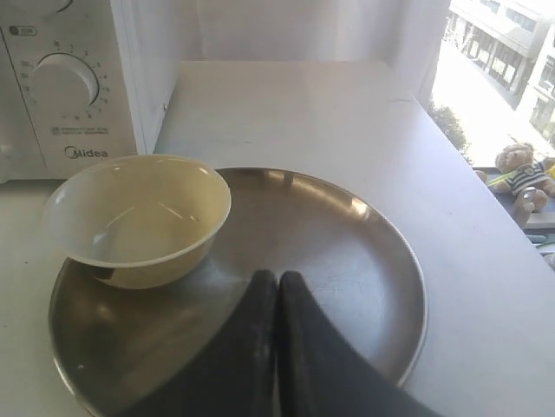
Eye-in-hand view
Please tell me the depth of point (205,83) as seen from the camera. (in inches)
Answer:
Estimated at 23.8 inches.
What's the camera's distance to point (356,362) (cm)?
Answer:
About 7.5 centimetres from the camera.
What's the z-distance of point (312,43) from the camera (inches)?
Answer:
Depth: 28.6 inches.
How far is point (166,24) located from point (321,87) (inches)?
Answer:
roughly 8.5 inches
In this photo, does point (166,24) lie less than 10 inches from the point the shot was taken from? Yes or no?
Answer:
No.
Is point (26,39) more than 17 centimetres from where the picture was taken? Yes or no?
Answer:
Yes.
